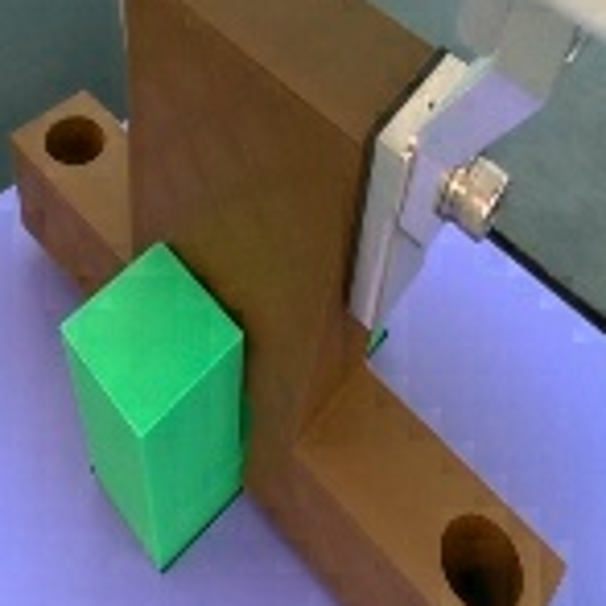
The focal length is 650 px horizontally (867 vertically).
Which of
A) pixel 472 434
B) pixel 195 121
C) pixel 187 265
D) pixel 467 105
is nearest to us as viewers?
pixel 467 105

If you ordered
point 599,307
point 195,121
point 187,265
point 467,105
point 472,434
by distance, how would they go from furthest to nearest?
point 599,307 → point 472,434 → point 187,265 → point 195,121 → point 467,105

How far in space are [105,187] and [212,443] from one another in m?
0.072

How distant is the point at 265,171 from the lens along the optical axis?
123 mm

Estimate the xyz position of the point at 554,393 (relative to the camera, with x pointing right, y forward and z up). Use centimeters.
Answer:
(8.5, 23.0, -2.3)

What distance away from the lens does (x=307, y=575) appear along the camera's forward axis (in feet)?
0.584

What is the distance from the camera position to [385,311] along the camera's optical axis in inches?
5.25

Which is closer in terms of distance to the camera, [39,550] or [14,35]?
[39,550]

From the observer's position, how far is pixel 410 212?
114 millimetres

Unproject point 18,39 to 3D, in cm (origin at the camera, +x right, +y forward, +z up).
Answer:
(-13.7, 29.7, 9.6)

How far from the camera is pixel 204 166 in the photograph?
0.135 metres

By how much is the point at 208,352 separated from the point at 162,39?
51mm

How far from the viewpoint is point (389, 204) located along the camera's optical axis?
11.4 centimetres

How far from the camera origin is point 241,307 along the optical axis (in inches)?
5.80

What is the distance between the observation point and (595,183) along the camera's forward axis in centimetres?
33.2

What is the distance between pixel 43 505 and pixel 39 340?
4.7 centimetres

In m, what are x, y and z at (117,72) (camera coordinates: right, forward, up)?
(-0.102, 0.346, 0.096)

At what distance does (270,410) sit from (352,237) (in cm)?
4.9

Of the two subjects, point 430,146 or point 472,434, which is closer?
point 430,146

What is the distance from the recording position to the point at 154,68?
132 millimetres

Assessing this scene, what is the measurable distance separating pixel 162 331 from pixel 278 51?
5.5cm

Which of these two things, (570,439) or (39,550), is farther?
(570,439)
